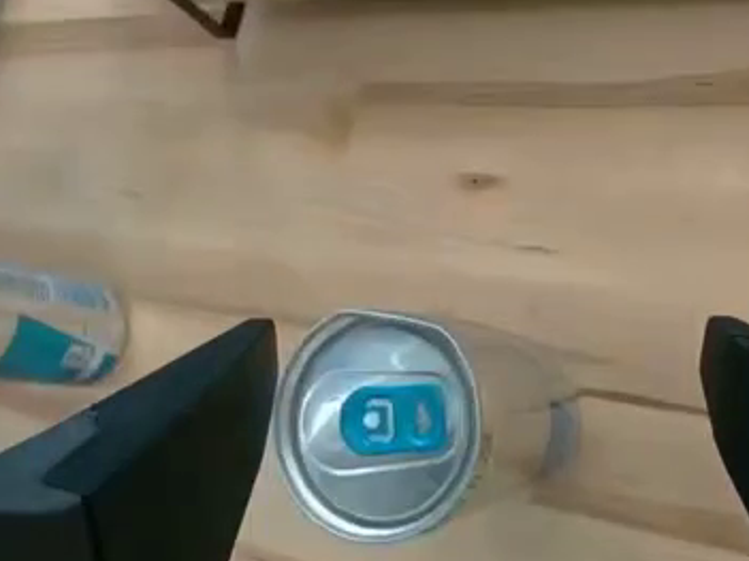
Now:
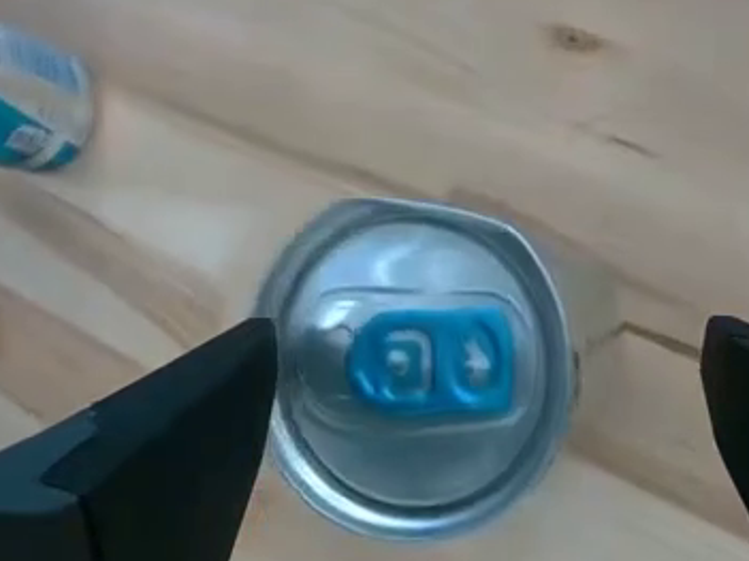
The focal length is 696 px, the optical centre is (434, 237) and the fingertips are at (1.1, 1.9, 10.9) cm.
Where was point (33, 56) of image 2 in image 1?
[73, 291]
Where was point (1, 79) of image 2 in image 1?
[52, 313]
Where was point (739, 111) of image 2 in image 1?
[608, 203]
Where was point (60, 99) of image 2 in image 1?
[98, 319]
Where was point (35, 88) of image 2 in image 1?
[78, 315]
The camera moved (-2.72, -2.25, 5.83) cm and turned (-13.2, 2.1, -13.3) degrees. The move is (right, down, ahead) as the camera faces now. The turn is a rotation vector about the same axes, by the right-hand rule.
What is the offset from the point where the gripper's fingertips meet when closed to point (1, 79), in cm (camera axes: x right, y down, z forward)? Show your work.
Match in image 1: (52, 313)
Lens distortion: small, but the shift is too small to rely on once the turn is undone
Depth by eye ≈ 24.2 cm
Right of the camera ≈ -15.3 cm
Down from the camera ≈ -5.5 cm
From the fingertips = (right, down, depth) − fingertips = (-15.3, -5.5, 24.2) − (1.1, 1.9, 10.9) = (-16.4, -7.4, 13.3) cm
Between the fingers? no
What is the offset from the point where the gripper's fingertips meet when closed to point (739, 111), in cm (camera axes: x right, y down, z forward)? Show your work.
Match in image 1: (608, 203)
Lens distortion: small
With the camera's turn undone = (608, 203) rotated by (13.2, -2.1, 13.3) degrees = (608, 80)
Disparity in x = 608 − 739 = -131 px
Pixels from centre = 608 − 434 = 174 px
Depth = (focal length × move right − pixels from centre × move ahead) / disparity = (696 × (-2.72) − 174 × 5.83) / (-131) = (-1893.12 − 1014.42) / (-131) = -2907.54 / (-131) = 22.2 cm
Right of the camera = (x − centre x) × depth / focal length = (739 − 434) × 22.2 / 696 = 9.7 cm
Down from the camera = (y − centre y) × depth / focal length = (111 − 237) × 22.2 / 696 = -4.0 cm
From the fingertips = (right, down, depth) − fingertips = (9.7, -4.0, 22.2) − (1.1, 1.9, 10.9) = (8.6, -5.9, 11.3) cm
Between the fingers? no
